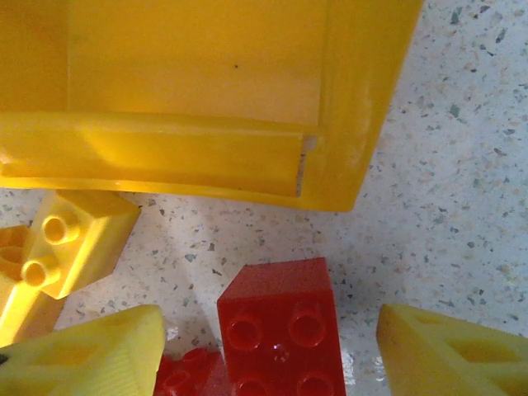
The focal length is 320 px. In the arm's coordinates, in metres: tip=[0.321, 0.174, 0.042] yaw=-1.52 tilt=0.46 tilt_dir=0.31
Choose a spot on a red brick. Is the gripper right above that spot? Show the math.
Red brick: pixel (280, 318)
Spot straight below the gripper: (270, 321)
Gap right in the image ≈ 0.004 m
Gap up in the image ≈ 0.005 m
Image right, in the arm's axes = (cos(yaw), sin(yaw)) = (cos(-1.52), sin(-1.52)) = (0.051, -0.999)
Image up, in the arm's axes = (-sin(yaw), cos(yaw)) = (0.999, 0.051)
Move = gap right · image right + gap up · image up = 0.004 · (0.051, -0.999) + 0.005 · (0.999, 0.051) = (0.005, -0.004) m
Target = tip + move = (0.321, 0.174) + (0.005, -0.004) = (0.326, 0.170) m
Length of the move = √(0.005² + (-0.004)²) = 0.006 m
Lined up (within 0.02 m)? 0.006 < 0.02, so yes
